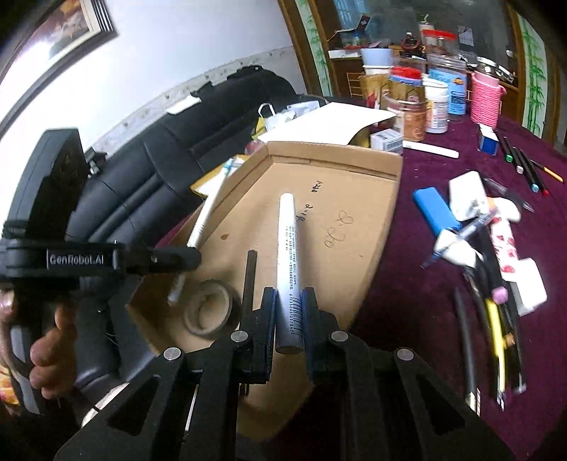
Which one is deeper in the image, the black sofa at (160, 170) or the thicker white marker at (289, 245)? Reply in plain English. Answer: The black sofa is further away.
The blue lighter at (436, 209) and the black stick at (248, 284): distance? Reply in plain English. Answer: About 21.3 centimeters apart.
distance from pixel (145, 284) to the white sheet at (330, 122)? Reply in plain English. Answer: About 34.9 centimeters, straight-line.
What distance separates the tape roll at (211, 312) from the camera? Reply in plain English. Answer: It's roughly 19.2 centimeters from the lens.
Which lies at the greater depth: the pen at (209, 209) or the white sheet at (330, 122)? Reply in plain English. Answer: The white sheet is more distant.
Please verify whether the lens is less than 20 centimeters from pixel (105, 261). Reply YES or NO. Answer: YES
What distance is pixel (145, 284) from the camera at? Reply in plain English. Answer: About 20.5 centimeters from the camera.
